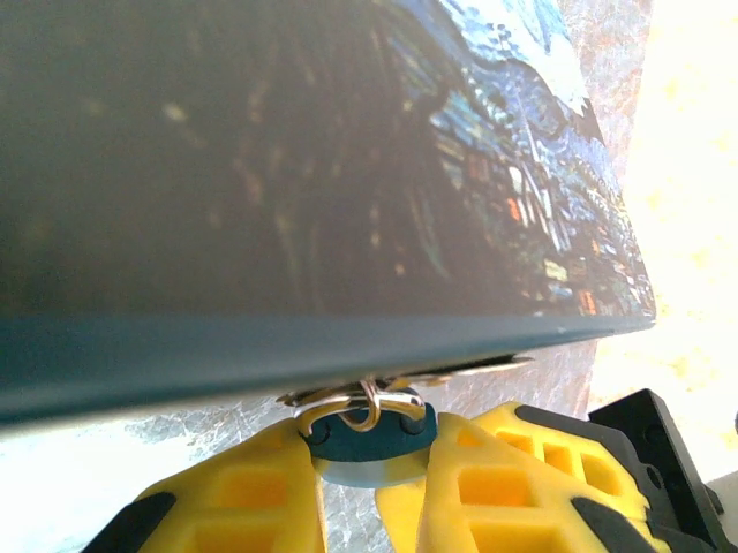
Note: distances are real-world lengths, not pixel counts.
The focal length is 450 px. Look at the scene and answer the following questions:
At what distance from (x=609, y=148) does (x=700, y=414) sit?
35.9 centimetres

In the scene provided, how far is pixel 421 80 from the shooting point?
2.44 inches

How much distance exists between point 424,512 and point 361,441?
22mm

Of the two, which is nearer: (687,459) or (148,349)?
(148,349)

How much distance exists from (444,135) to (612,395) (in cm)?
68.0

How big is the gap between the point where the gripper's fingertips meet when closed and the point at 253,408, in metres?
0.09

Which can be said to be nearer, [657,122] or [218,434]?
[218,434]

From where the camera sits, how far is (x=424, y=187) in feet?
0.19

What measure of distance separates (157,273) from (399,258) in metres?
0.03

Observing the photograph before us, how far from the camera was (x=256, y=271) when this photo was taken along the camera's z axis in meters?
0.04

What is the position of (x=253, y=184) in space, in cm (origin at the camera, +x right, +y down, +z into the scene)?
(-1.0, -0.9, 4.3)

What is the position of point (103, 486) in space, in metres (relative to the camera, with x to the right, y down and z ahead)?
(-0.078, 0.063, 0.135)

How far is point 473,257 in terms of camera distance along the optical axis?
0.06 meters

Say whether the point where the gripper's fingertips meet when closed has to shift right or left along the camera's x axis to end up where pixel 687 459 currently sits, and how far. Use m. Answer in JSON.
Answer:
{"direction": "right", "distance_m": 0.100}

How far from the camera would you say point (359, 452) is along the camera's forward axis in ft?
0.26

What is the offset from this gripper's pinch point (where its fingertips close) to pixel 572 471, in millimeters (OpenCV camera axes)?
(55, 17, 26)

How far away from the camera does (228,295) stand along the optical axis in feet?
0.13

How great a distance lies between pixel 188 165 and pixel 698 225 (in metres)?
0.68

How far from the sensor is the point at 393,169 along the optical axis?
5.4cm

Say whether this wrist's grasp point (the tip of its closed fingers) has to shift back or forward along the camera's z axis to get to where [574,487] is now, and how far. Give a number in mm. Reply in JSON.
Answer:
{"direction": "back", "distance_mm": 28}

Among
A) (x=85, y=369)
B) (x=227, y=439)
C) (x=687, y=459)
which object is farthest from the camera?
(x=227, y=439)

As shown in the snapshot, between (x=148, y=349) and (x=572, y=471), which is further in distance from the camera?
(x=572, y=471)

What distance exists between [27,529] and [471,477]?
12.6 centimetres

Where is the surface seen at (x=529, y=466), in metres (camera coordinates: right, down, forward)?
(0.026, 0.030, 0.071)

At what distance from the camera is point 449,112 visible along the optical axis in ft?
0.21

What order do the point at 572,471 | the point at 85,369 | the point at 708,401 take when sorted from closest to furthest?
the point at 85,369
the point at 572,471
the point at 708,401

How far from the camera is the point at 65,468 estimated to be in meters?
0.13
